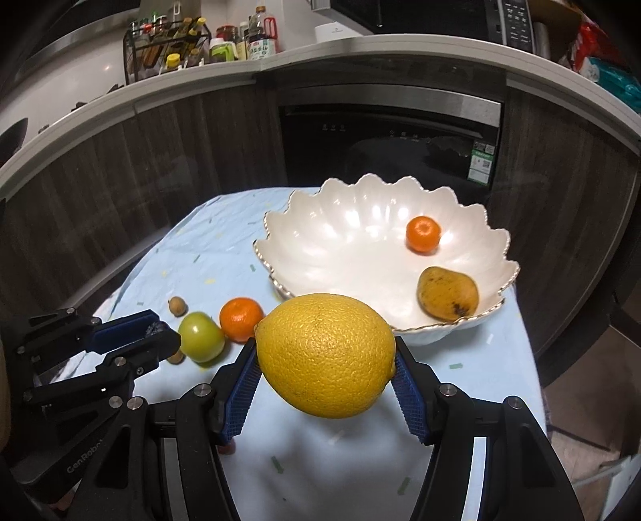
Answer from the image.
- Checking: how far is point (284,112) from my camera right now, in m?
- 0.601 m
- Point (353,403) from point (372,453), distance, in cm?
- 11.2 cm
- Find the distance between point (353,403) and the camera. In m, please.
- 0.081 m
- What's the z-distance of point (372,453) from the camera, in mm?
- 147 mm
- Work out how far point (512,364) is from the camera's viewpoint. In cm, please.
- 17.7 cm
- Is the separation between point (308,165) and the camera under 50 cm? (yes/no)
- no
